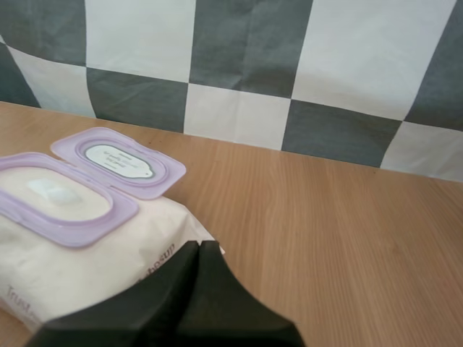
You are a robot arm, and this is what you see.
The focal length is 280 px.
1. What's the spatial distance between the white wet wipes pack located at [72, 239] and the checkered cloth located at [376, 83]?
15.5 inches
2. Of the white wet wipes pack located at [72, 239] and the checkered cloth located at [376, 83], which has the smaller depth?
the white wet wipes pack
